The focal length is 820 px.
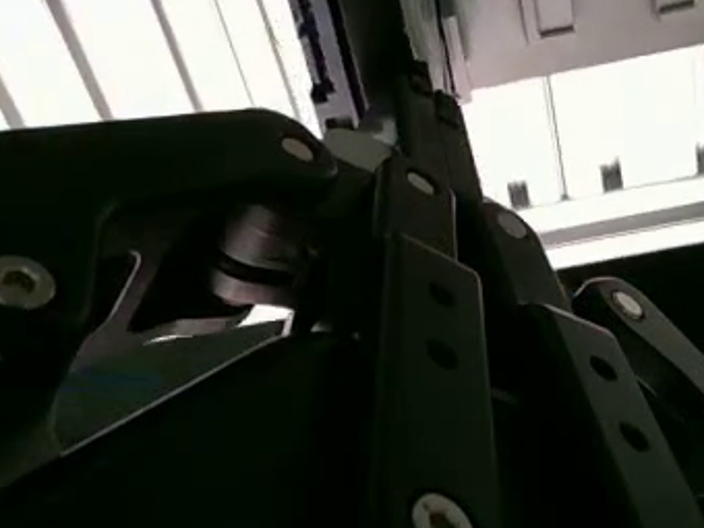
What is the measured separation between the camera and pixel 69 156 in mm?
91

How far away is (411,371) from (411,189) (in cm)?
4.3

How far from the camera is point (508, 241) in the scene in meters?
0.123

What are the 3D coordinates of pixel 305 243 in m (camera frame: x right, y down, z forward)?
(-0.006, -0.003, 0.113)

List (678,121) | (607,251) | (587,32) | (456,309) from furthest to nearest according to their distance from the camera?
(607,251), (678,121), (587,32), (456,309)

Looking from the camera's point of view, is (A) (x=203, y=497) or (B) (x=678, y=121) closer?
(A) (x=203, y=497)

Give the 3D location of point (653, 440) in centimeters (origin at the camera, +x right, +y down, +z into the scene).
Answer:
(3.2, 1.8, 8.8)

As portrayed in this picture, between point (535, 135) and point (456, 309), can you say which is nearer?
point (456, 309)

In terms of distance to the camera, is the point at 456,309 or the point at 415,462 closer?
the point at 415,462

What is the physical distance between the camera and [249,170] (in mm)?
104

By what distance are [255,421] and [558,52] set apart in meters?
0.262

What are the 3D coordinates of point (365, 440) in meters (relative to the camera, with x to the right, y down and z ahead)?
(0.001, 0.015, 0.074)

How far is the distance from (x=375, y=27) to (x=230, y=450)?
99 mm

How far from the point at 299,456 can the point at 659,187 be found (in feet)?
1.019

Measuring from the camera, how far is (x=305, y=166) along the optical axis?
11.1cm

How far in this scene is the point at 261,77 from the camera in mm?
326

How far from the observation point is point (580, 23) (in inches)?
11.69

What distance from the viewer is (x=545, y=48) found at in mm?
304

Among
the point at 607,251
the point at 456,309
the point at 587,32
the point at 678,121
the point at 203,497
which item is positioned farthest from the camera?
the point at 607,251

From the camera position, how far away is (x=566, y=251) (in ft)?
1.217

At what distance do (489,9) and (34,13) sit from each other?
6.95 inches

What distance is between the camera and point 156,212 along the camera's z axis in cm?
9.5

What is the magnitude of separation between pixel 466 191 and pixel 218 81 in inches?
8.59
